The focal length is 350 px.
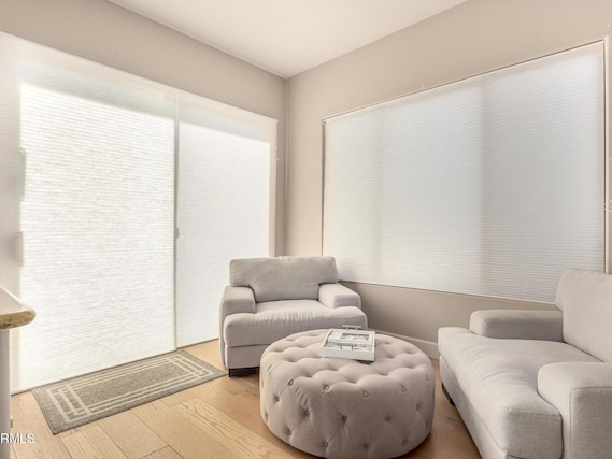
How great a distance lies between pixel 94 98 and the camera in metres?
2.60

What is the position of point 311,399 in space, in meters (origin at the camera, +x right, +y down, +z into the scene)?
(0.02, 0.77, 1.56)

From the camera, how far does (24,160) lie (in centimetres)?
228

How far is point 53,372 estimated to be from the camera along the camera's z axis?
241cm

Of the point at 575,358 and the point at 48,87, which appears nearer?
the point at 575,358

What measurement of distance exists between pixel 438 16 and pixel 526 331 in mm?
2524

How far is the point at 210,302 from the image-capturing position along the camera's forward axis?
3332 mm

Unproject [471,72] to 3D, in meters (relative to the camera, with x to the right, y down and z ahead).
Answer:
(1.30, -1.24, 2.74)

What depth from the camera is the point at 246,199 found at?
3690 mm

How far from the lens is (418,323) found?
3.02 meters

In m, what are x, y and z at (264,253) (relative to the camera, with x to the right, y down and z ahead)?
(-0.47, 0.27, 3.89)

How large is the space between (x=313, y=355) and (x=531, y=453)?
3.32ft

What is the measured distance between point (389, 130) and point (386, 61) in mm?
640

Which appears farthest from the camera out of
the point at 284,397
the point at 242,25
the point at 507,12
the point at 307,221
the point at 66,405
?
the point at 307,221

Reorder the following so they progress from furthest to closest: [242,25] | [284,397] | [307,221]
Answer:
[307,221], [242,25], [284,397]

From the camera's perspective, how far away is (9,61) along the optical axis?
2223mm

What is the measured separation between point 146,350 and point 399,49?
343cm

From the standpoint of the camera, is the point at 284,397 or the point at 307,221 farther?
the point at 307,221

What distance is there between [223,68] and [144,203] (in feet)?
5.28

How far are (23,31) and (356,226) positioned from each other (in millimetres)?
2958

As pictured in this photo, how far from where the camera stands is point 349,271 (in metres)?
3.54

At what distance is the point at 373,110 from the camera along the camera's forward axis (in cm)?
334

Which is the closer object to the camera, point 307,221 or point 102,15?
point 102,15
